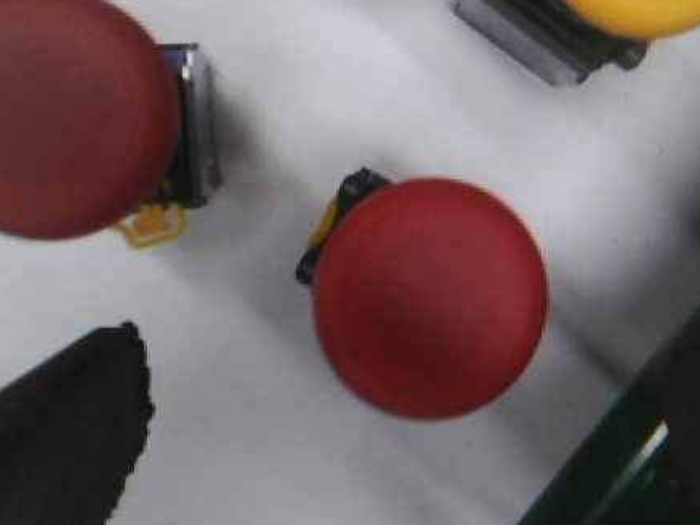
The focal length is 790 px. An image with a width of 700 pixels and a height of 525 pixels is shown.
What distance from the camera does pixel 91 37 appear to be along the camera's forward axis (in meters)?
0.120

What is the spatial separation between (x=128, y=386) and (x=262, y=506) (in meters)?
0.105

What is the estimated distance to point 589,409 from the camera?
0.206 m

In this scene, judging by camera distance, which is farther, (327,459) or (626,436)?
(327,459)

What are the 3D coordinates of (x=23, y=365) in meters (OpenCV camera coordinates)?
(-0.078, 0.024, 0.200)

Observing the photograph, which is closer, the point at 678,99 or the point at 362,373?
the point at 362,373

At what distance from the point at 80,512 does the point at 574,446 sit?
144mm

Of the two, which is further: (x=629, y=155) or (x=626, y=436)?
(x=629, y=155)

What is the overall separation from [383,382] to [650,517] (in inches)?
2.09

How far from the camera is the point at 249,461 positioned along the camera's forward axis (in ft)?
0.672

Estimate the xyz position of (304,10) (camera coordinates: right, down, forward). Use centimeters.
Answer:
(-1.1, -6.2, 19.3)

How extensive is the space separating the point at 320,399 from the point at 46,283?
0.236 ft

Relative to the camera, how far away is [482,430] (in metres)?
0.206

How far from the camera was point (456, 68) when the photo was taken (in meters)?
0.195

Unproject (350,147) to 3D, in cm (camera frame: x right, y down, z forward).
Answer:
(0.0, -2.9, 19.7)

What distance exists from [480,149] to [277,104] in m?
0.052

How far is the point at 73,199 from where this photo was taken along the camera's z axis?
123 mm

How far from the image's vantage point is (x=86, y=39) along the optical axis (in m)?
0.120

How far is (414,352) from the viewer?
0.415 ft

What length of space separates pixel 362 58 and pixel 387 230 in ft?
0.274

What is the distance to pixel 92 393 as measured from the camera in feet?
0.326
